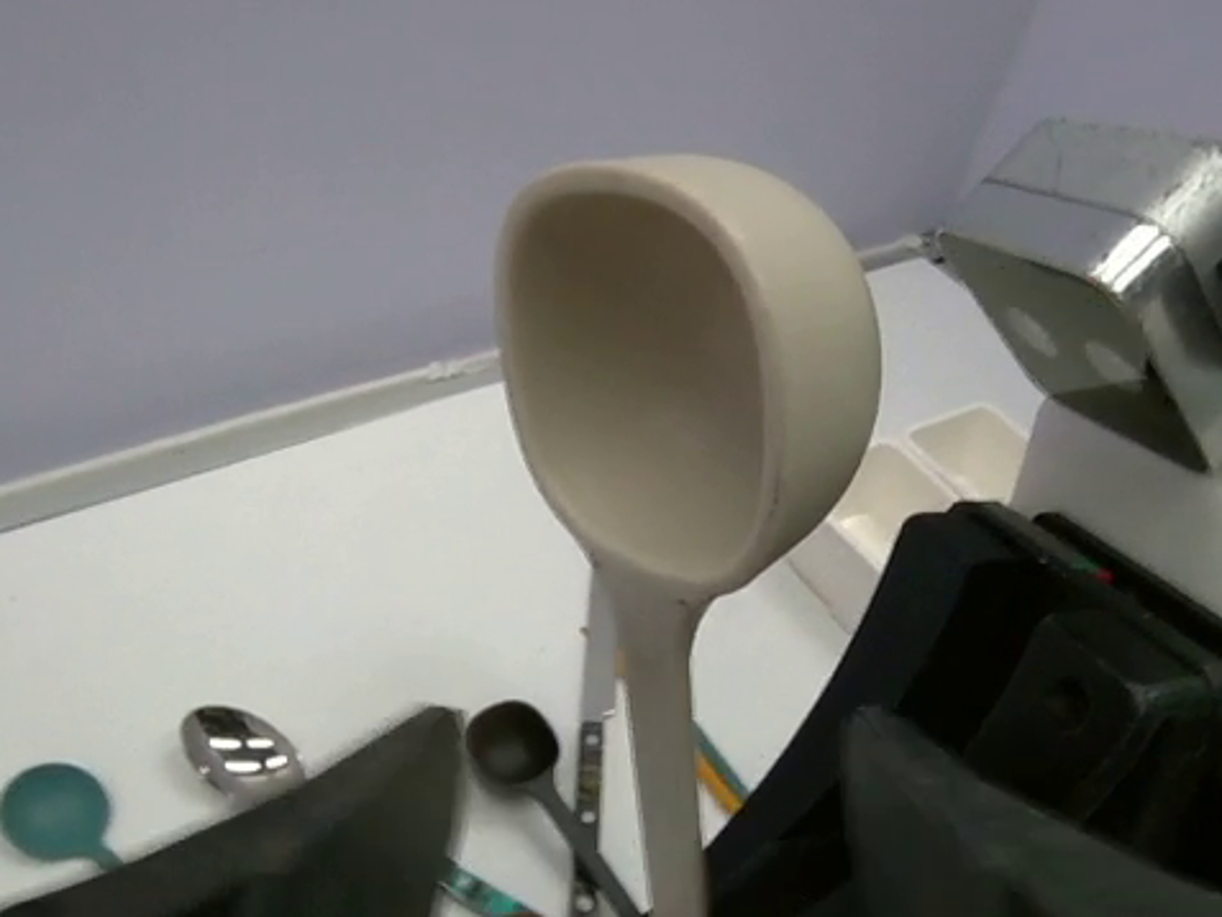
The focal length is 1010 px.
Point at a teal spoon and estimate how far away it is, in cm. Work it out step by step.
Location: (52, 805)
Opposite edges: (60, 764), (60, 861)
Span in pixels = 861 - 764 = 97 px
Actual span ~ 4.3 cm
Distance from the camera = focal length * actual span / span in pixels = 1010 * 4.3 / 97 = 44.8 cm
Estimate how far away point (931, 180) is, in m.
0.942
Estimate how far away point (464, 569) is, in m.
0.594
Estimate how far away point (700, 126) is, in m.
0.719
